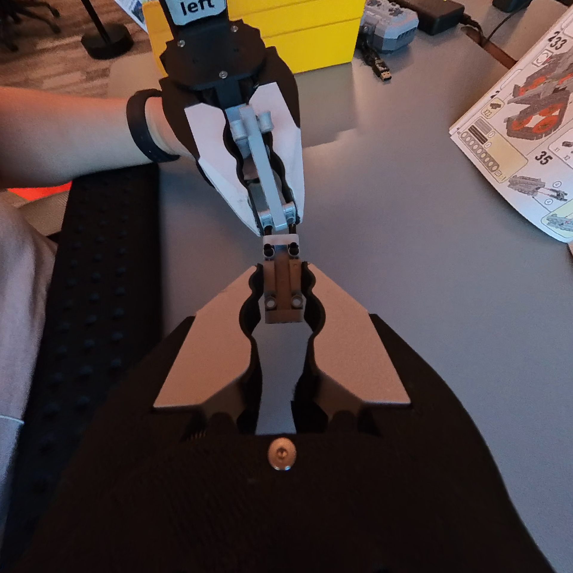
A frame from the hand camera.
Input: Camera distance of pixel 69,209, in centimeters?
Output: Roughly 26.2 centimeters
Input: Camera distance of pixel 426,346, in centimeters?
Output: Roughly 19.8 centimeters
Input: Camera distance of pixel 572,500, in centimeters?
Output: Roughly 15.3 centimeters
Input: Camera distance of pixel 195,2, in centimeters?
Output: Roughly 16.2 centimeters
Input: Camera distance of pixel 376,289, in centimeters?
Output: Roughly 22.1 centimeters
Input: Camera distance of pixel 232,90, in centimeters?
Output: Roughly 17.7 centimeters
